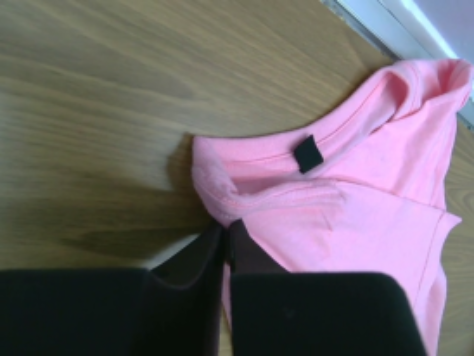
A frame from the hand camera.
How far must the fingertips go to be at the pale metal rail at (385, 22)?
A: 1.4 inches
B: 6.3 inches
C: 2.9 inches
B
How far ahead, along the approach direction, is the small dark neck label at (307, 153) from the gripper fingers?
1.3 inches
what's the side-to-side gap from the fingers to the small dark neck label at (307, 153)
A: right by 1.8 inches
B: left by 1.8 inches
A
